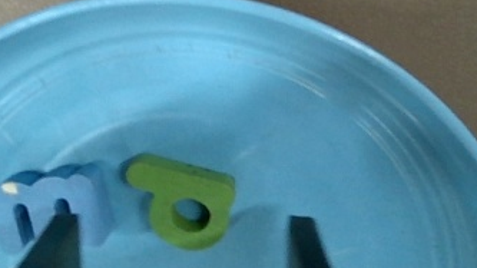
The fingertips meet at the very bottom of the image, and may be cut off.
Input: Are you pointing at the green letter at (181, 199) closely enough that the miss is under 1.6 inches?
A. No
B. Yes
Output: B. Yes
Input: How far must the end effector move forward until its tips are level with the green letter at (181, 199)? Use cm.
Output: 0.6 centimeters
